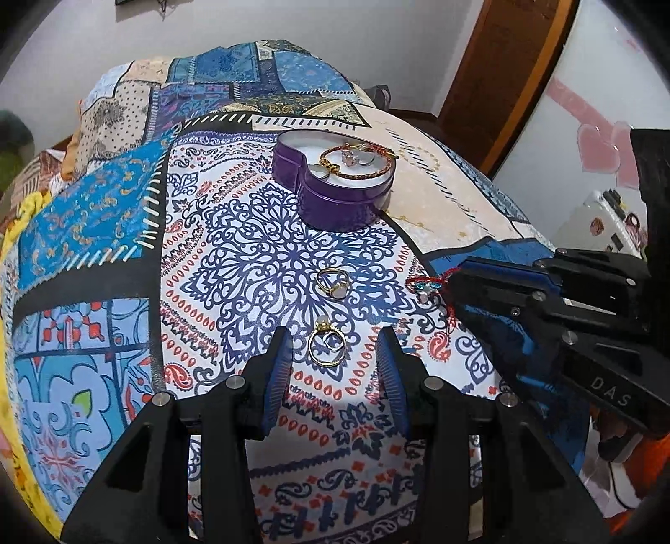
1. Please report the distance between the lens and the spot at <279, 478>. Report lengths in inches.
3.0in
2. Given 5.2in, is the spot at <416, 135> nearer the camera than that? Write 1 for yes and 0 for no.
0
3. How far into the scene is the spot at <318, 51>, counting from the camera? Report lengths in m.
1.106m
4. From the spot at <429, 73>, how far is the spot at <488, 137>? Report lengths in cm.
69.4cm
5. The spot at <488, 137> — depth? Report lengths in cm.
140.0cm
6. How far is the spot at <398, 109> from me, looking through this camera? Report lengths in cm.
172.4cm
